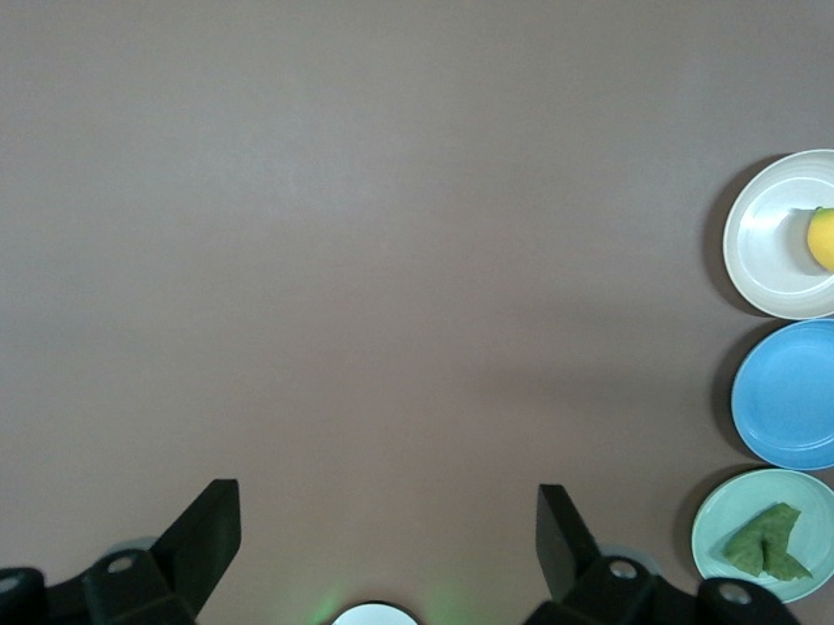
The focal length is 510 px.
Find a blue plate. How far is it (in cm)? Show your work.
Pixel: (783, 389)
Opposite edges: (782, 328), (782, 466)
Span in pixels = 466 - 328 = 138 px
True span ~ 18.2 cm
Depth = focal length * true span / span in pixels = 510 * 18.2 / 138 = 67.3 cm
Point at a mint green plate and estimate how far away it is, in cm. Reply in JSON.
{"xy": [753, 491], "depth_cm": 65.9}
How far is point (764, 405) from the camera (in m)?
0.64
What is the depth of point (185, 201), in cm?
63.5
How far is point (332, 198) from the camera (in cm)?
62.7
